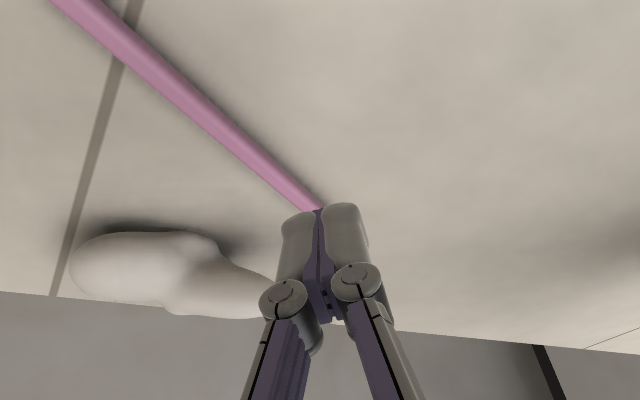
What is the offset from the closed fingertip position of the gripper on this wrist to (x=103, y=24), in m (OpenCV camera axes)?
(-0.067, -0.070, 0.006)

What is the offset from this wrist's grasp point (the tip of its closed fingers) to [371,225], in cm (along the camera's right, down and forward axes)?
(2.9, -0.1, 13.5)

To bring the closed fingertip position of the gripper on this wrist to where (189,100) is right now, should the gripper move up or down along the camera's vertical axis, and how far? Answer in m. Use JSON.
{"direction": "up", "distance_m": 0.053}

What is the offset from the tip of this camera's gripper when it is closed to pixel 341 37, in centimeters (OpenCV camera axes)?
(0.6, -7.4, 3.0)

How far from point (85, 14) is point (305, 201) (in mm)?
122

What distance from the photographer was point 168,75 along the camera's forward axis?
15.3 cm

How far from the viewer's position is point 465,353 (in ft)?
8.903

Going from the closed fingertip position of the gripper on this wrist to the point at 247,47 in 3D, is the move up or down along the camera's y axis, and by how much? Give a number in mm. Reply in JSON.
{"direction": "up", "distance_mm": 70}

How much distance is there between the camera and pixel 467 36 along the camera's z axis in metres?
0.165

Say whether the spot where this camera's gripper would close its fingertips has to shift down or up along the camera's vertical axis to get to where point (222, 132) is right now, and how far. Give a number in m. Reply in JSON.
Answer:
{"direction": "up", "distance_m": 0.043}

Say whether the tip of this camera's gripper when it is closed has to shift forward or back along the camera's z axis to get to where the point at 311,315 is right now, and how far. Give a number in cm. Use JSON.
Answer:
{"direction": "back", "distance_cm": 2.3}

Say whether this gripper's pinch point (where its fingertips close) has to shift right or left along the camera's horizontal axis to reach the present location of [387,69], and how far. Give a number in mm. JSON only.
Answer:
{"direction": "right", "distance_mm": 25}

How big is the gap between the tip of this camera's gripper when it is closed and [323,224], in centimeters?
0.9

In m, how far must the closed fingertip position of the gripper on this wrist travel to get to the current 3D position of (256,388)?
0.051

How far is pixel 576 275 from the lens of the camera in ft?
1.203

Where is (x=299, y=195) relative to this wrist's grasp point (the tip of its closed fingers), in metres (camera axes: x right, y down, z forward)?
(-0.012, -0.019, 0.088)

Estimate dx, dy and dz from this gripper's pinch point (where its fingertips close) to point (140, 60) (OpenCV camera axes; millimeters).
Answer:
(-61, -62, 17)

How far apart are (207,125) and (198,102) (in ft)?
0.035

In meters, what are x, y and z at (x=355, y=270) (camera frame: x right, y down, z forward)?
(0.008, 0.016, 0.104)
